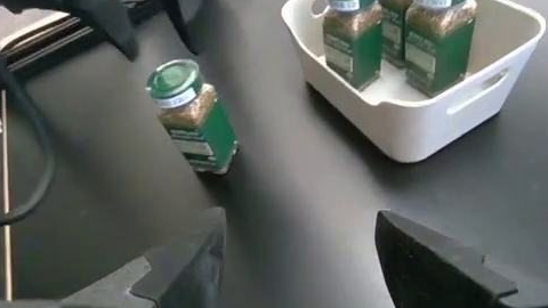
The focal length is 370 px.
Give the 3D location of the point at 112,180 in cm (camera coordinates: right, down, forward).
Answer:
(-18.2, 3.0, 40.9)

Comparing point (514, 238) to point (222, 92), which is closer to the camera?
point (514, 238)

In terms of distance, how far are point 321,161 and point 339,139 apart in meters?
0.031

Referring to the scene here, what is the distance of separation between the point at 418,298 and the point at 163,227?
306 mm

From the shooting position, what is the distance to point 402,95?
377 mm

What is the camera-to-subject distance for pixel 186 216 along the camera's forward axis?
13.95 inches

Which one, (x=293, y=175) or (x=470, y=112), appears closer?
(x=470, y=112)

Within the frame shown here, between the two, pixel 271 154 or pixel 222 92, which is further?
pixel 222 92

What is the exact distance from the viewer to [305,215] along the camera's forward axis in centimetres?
32.5

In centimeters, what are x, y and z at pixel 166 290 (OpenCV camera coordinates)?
(-1.9, 2.3, 6.3)

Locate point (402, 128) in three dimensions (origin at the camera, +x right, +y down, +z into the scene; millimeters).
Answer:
(99, -20, 287)

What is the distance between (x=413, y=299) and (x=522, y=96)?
13.48 inches

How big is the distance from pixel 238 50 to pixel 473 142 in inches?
12.35

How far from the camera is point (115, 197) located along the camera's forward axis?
392mm

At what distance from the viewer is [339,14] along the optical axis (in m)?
0.324

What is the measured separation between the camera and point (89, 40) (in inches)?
24.59

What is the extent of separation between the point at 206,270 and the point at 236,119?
344mm

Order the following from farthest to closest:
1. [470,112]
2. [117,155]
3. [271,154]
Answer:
[117,155]
[271,154]
[470,112]

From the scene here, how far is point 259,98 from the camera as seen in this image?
1.423ft

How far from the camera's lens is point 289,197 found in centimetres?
34.0

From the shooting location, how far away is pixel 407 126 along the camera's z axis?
0.927ft

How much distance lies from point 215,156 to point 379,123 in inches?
5.83

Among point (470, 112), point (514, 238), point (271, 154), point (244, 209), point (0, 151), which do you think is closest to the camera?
point (514, 238)
